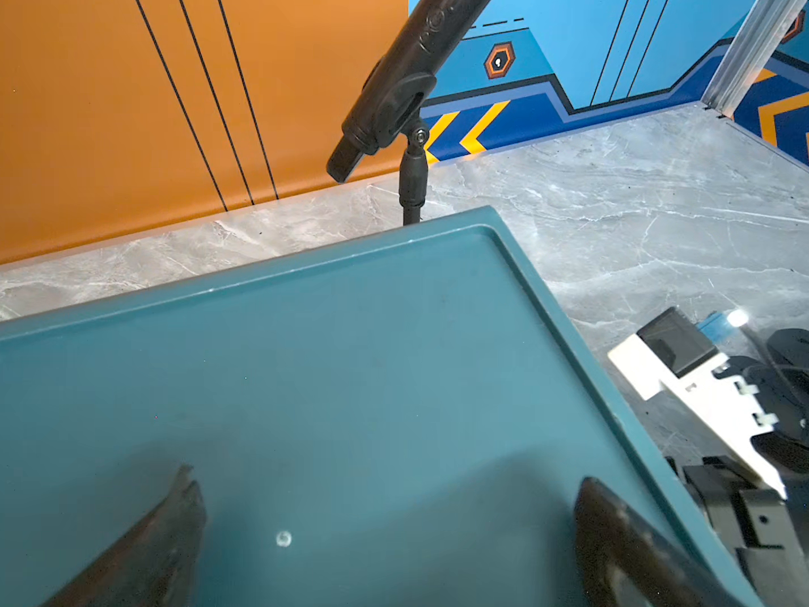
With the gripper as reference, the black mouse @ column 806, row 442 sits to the right.
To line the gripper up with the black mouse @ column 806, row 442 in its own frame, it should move 32 centimetres right and 15 centimetres down.
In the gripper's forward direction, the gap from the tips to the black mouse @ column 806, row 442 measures 15 centimetres.
